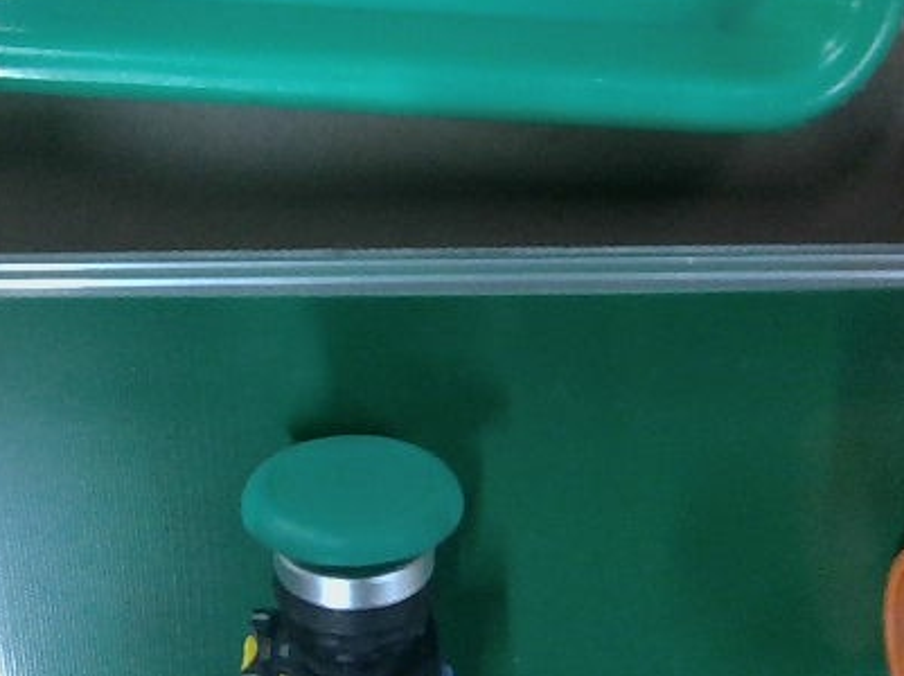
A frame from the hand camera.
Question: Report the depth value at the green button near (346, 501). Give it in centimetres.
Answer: 18.7

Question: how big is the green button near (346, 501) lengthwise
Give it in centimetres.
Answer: 4.1

